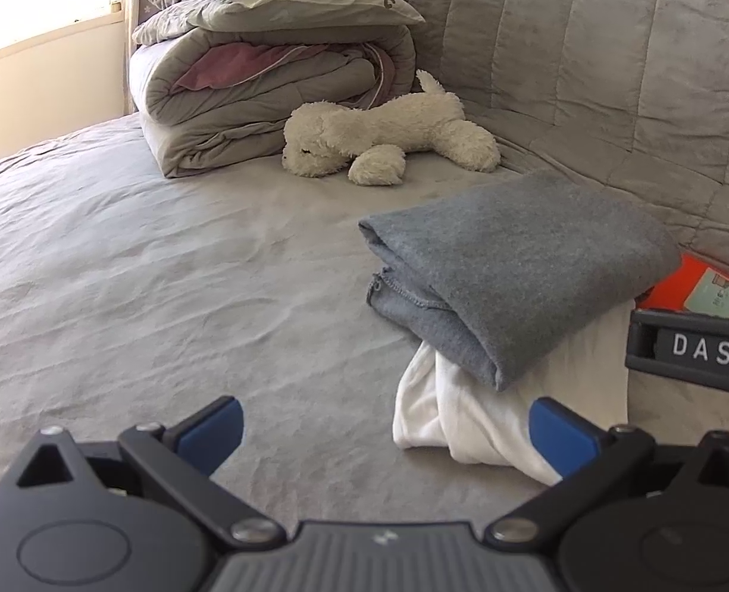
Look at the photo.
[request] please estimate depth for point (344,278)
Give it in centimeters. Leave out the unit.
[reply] 42.1
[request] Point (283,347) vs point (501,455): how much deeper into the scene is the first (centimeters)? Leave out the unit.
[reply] 10.6
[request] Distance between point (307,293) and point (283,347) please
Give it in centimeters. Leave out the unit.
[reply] 7.6
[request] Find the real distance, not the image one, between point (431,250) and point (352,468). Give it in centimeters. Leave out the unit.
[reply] 15.1
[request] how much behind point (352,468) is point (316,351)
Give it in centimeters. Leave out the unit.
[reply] 9.0
